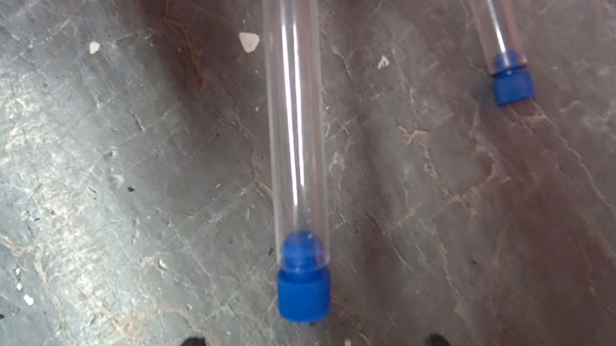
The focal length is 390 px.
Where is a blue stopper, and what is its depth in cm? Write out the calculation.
Position in the image: (305, 274)
Edge pixels: (277, 276), (330, 276)
Span in pixels = 330 - 277 = 53 px
True span ≈ 1.5 cm
Distance = focal length × true span / span in pixels = 390 × 1.5 / 53 = 11.0 cm
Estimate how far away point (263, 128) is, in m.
0.169
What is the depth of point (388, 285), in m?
0.169
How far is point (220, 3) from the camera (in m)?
0.172
